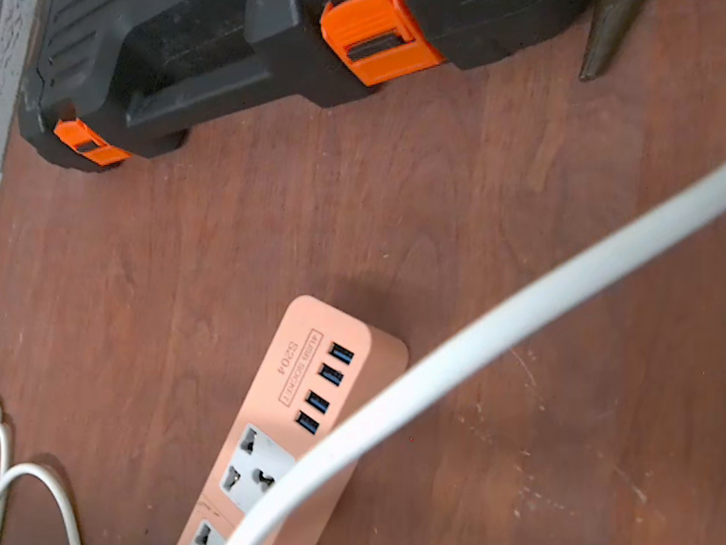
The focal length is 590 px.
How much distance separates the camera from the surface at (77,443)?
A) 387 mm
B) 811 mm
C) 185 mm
A
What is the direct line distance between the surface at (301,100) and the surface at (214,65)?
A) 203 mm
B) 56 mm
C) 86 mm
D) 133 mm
B
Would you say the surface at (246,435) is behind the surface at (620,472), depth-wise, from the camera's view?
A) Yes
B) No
A
